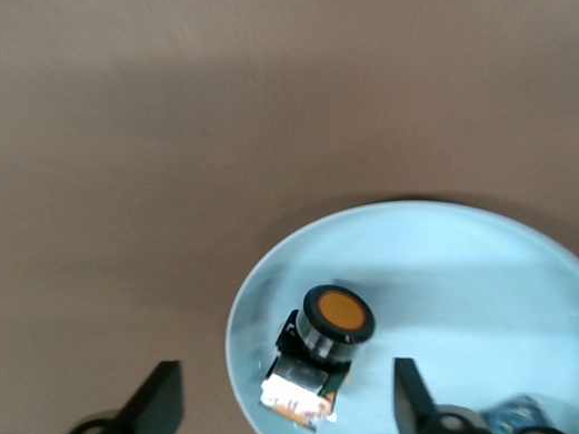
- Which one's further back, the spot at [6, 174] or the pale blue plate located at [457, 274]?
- The spot at [6, 174] sits farther back.
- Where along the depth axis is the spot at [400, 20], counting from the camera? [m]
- That's 0.168 metres.
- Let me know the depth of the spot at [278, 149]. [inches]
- I'd estimate 8.0 inches.
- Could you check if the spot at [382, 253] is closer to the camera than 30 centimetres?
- yes
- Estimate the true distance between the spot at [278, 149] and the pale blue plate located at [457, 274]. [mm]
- I'd say 102 millimetres.
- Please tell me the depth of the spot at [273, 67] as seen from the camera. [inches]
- Estimated at 7.4 inches.
